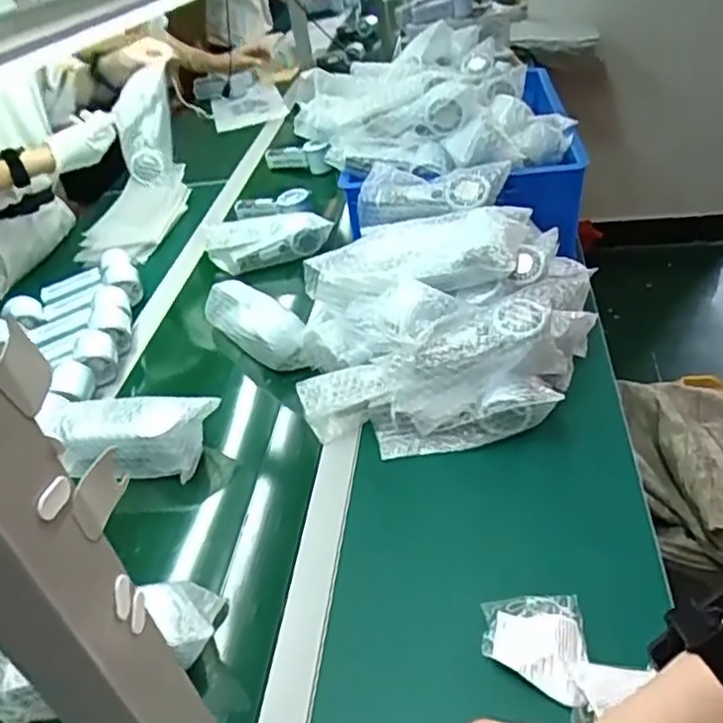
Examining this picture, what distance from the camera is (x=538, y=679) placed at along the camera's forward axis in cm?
52.9

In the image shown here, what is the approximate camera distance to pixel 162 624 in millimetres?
557

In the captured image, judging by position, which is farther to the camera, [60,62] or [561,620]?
[60,62]

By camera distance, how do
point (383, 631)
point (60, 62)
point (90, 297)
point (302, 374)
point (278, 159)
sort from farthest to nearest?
point (278, 159) → point (60, 62) → point (90, 297) → point (302, 374) → point (383, 631)

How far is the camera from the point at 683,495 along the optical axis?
3.148 feet

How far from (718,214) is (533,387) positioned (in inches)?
73.99

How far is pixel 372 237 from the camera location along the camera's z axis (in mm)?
843

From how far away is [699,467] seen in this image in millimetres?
988

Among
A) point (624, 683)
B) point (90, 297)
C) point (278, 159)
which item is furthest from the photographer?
point (278, 159)

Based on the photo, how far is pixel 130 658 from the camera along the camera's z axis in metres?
0.27

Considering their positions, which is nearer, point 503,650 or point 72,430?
point 503,650

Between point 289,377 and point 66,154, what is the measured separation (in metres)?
0.50

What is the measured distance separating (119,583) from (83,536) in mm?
35

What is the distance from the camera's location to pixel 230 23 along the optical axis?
248.4 centimetres

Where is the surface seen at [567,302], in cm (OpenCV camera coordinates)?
(25.3, -7.2, 82.3)

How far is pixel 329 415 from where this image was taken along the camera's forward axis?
2.527 ft

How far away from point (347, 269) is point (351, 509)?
0.29 metres

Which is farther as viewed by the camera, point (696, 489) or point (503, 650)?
point (696, 489)

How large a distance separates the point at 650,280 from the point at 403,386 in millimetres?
1657

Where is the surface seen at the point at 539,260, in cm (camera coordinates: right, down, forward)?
(20.9, -11.8, 78.8)

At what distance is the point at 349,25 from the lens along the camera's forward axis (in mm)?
2237

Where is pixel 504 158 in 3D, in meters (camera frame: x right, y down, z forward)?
(0.188, -0.269, 0.888)

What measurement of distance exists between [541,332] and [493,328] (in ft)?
0.17
